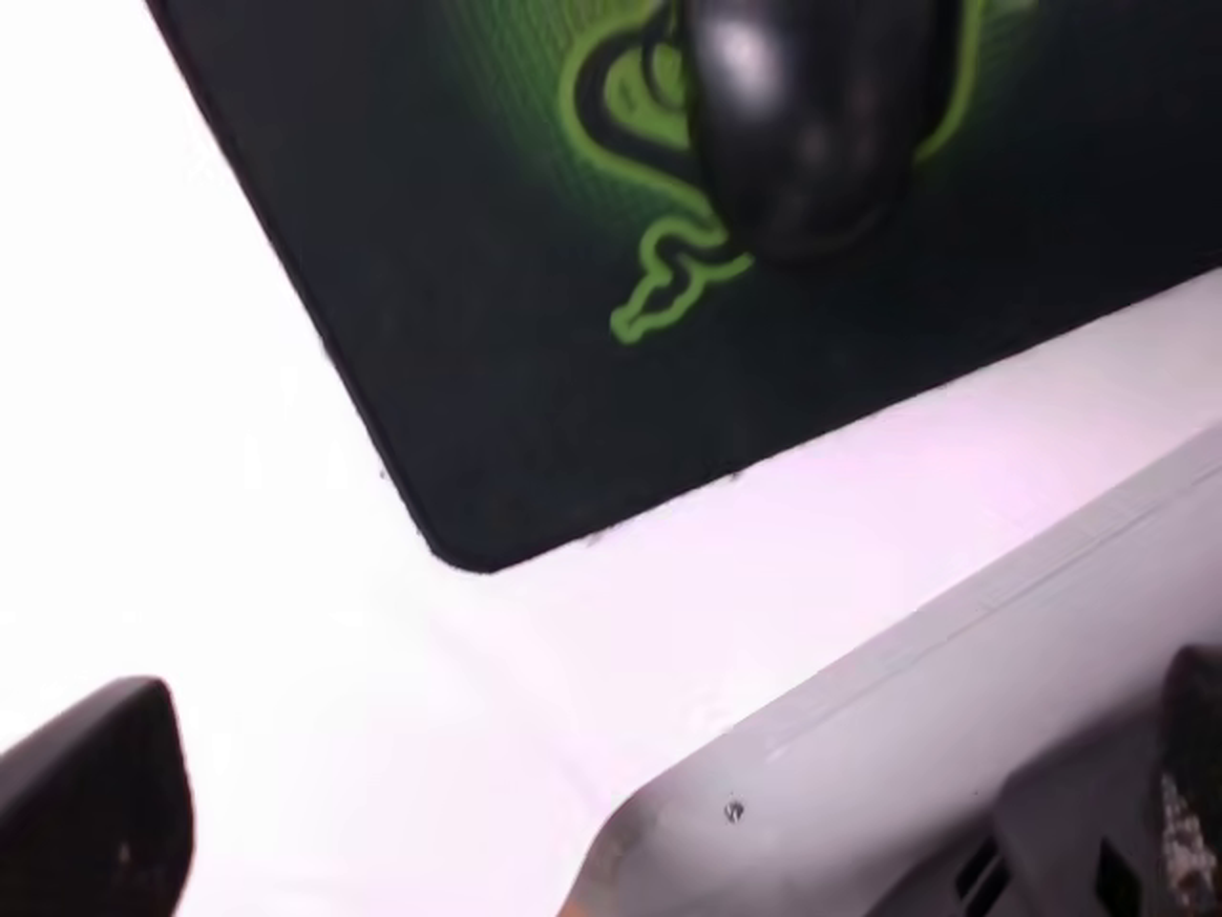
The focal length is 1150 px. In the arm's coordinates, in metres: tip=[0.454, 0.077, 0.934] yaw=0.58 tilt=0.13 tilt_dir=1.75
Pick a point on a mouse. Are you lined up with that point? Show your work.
Mouse: pixel (812, 115)
Spot straight below the gripper: (593, 376)
Error right in the picture: about 0.048 m
Error up in the picture: about 0.066 m
Picture right, in the arm's axes = (cos(yaw), sin(yaw)) = (cos(0.58), sin(0.58)) = (0.836, 0.548)
Picture up, in the arm's axes = (-sin(yaw), cos(yaw)) = (-0.548, 0.836)
Move = error right * picture right + error up * picture up = 0.048 * (0.836, 0.548) + 0.066 * (-0.548, 0.836) = (0.004, 0.081) m
Target = tip + move = (0.454, 0.077) + (0.004, 0.081) = (0.458, 0.158) m
Length of the move = sqrt(0.004^2 + 0.081^2) = 0.081 m
Lined up (within 0.02 m)? 0.081 >= 0.02, so no
